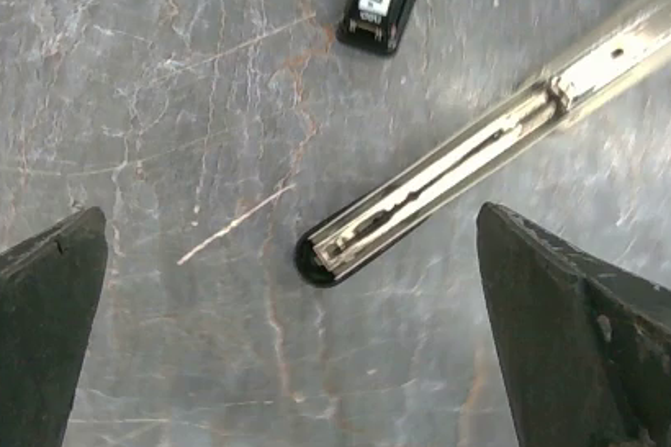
- sideways offset of the long open metal rail at pixel <552, 100> from fingertips: 12 centimetres right.
- TCP to the long open metal rail at pixel <552, 100> along tool axis: 12 centimetres.
